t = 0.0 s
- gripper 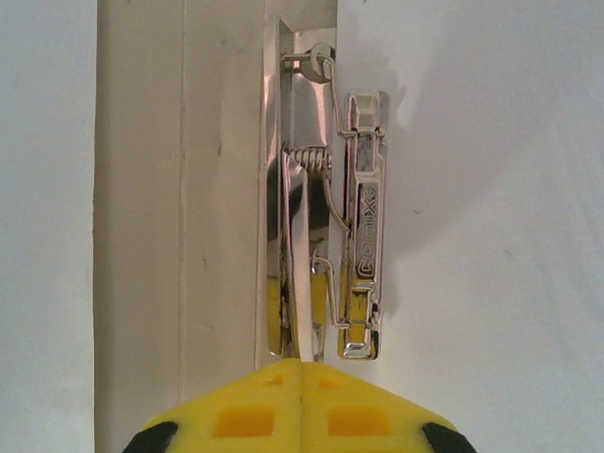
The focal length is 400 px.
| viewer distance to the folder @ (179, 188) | 10cm |
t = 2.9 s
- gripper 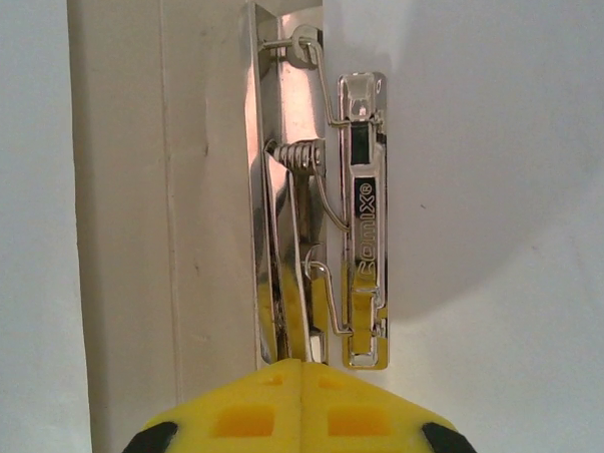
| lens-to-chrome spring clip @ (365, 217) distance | 9cm |
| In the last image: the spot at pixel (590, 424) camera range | 10cm |
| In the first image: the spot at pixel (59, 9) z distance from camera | 10cm |
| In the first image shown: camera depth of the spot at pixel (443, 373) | 11cm |
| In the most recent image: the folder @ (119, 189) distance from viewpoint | 10cm |
